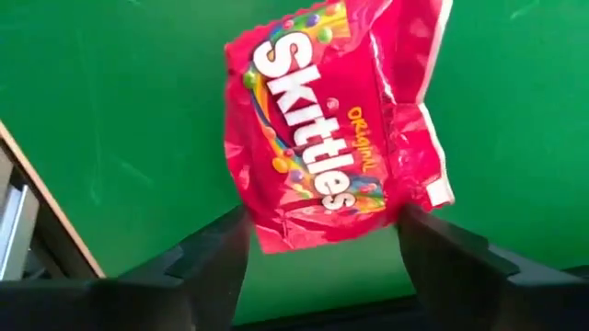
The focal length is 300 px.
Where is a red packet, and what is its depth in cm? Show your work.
Pixel: (334, 152)
Endpoints: (225, 127), (431, 124)
Span in the image = sqrt((431 - 225)^2 + (127 - 124)^2) = 206 px
Physical span: about 5.6 cm
Distance from the camera = focal length * physical span / span in the image = 300 * 5.6 / 206 = 8.2 cm
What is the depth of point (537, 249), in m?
0.11
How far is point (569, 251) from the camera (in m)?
0.11
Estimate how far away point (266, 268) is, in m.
0.12
